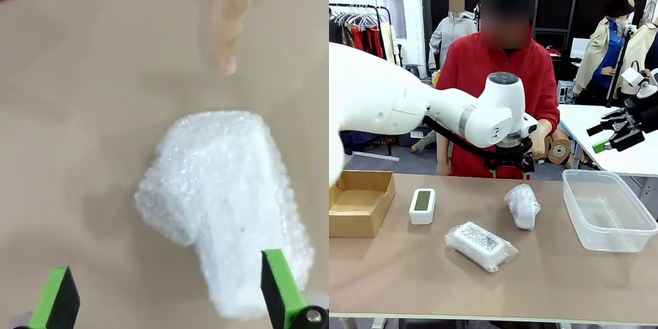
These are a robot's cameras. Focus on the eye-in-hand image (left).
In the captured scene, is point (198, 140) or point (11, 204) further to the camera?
point (11, 204)

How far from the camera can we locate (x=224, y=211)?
20.4 centimetres

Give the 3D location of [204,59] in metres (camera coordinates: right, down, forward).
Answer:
(0.034, -0.090, 0.283)

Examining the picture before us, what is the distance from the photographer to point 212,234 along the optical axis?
211 millimetres

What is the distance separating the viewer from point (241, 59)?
28.4 centimetres

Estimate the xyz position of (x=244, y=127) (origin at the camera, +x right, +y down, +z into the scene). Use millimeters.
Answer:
(48, -22, 200)

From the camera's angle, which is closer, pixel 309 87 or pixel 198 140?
pixel 198 140

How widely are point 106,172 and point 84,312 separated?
0.430ft

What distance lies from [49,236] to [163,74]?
0.171 metres

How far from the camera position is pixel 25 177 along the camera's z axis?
0.280 metres

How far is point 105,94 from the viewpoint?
0.281 meters

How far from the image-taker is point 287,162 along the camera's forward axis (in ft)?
0.947

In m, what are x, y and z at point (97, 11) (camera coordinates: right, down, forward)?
(-0.059, -0.135, 0.278)

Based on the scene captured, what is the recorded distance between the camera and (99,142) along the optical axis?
28.2 cm

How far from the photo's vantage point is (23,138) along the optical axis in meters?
0.279

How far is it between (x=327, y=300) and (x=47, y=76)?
0.875ft

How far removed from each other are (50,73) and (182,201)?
0.165 m

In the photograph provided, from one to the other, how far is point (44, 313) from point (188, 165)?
0.124 metres

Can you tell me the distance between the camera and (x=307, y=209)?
0.954ft

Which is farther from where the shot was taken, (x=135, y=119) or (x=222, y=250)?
(x=135, y=119)

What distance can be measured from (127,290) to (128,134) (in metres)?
0.136
